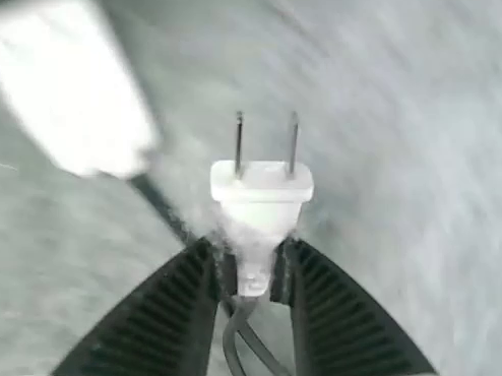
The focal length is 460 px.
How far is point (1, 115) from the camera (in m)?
0.150
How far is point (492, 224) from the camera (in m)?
0.230
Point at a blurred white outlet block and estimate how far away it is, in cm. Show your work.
Position in the image: (59, 80)
Opposite edges: (13, 116), (126, 59)
Size in the image = √((126 − 13)² + (116 − 59)²) = 127 px
True size ≈ 4.0 cm
Distance = focal length × true size / size in the image = 460 × 4.0 / 127 = 14.5 cm
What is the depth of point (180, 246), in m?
0.183
